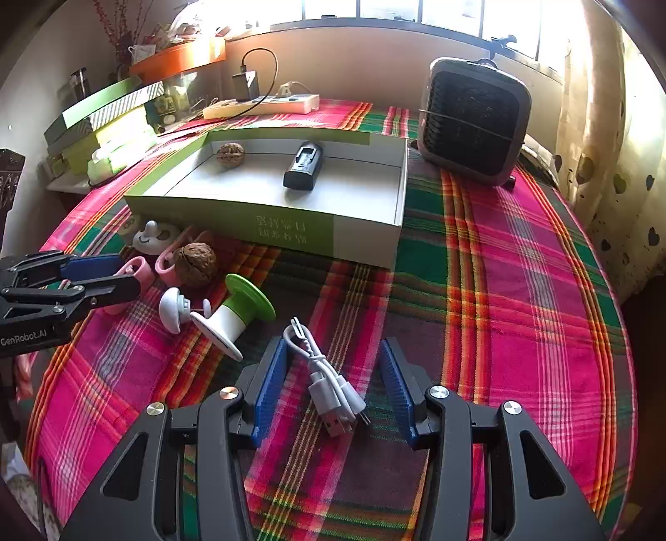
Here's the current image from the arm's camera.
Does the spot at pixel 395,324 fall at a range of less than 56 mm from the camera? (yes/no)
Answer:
no
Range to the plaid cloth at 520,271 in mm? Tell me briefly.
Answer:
Roughly 160 mm from the viewpoint.
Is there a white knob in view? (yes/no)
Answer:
yes
